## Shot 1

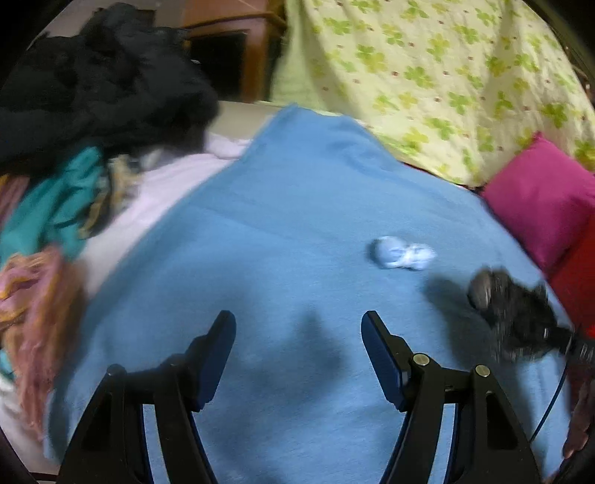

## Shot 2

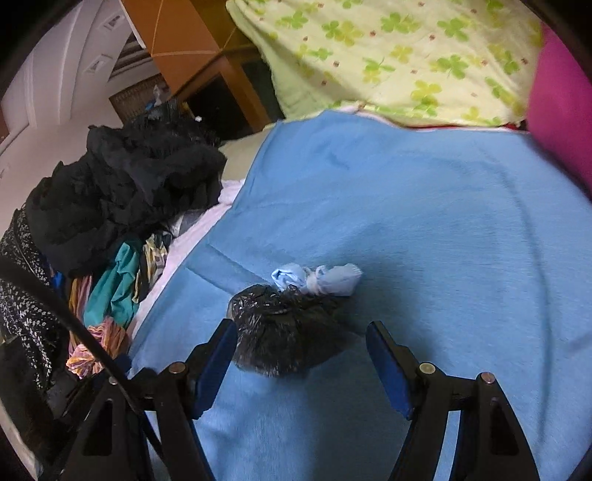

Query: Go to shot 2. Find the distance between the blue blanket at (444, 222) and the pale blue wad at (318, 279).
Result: approx 153 millimeters
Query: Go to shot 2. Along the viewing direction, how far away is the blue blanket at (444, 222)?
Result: I'd estimate 209 millimeters.
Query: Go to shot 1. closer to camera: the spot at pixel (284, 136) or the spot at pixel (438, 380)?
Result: The spot at pixel (438, 380) is closer.
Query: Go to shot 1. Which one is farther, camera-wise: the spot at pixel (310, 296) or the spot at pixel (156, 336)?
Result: Farther: the spot at pixel (310, 296)
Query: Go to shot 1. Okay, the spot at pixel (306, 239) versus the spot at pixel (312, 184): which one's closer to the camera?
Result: The spot at pixel (306, 239) is the nearer one.
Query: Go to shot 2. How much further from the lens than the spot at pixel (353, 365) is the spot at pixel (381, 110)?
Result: 297 millimeters.
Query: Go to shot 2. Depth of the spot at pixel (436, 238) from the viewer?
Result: Roughly 202 millimeters from the viewpoint.
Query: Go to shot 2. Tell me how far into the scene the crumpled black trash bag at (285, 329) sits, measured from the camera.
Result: That's 161 millimeters.
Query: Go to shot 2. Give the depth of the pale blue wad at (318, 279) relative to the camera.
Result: It's roughly 196 millimeters from the lens.
